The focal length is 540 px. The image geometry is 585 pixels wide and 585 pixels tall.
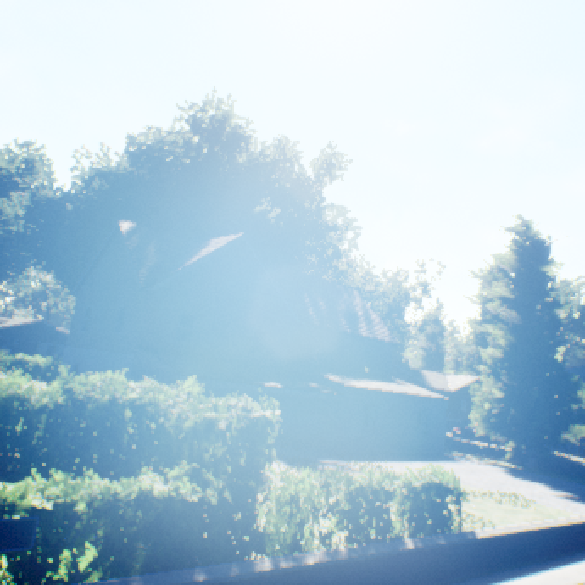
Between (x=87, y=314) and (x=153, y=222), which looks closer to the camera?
(x=87, y=314)

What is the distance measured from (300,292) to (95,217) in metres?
18.6

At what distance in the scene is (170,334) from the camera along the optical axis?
29630 millimetres

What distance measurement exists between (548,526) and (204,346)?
807 inches

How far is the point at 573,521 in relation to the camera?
49.3 feet

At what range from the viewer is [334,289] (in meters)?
43.7

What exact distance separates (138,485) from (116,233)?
1102 inches

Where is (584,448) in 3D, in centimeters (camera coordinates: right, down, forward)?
(2507, 1312, 4785)

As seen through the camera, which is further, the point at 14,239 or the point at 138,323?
the point at 14,239

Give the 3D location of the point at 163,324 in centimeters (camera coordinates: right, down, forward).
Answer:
(-680, 156, 2938)

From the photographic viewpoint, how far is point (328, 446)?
30.8 metres

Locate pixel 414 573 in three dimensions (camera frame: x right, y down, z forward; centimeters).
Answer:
(226, 510, 1063)

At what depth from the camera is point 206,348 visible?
31.0m

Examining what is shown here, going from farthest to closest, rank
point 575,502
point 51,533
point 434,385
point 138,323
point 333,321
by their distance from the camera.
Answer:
1. point 434,385
2. point 333,321
3. point 138,323
4. point 575,502
5. point 51,533

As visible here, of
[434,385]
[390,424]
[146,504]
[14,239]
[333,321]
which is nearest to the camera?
[146,504]

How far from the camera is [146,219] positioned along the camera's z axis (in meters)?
42.0

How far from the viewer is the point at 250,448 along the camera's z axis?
10240mm

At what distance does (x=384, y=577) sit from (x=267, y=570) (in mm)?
2744

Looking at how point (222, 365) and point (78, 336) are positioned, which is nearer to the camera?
point (222, 365)

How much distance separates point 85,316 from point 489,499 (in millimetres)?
25127

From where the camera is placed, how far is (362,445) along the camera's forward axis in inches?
1250

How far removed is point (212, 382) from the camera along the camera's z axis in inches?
1000

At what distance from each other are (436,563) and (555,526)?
198 inches
